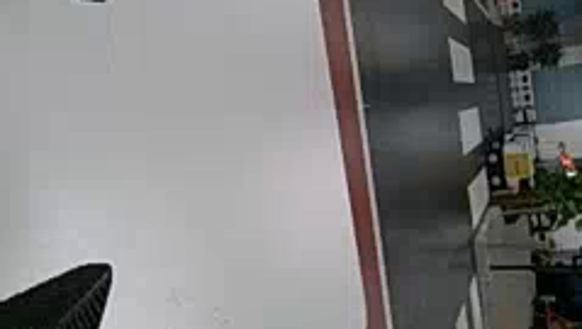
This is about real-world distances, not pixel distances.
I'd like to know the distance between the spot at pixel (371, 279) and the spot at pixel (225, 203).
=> 2.78 m or so.
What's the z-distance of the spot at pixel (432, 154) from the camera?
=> That's 4.81 m.
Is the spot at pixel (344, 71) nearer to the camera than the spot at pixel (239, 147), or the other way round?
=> the spot at pixel (239, 147)
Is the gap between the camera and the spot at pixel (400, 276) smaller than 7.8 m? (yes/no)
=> yes
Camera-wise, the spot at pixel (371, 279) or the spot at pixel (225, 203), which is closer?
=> The spot at pixel (225, 203) sits closer.
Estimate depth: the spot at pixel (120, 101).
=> Around 0.31 m.
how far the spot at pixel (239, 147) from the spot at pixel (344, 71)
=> Roughly 2.65 m.
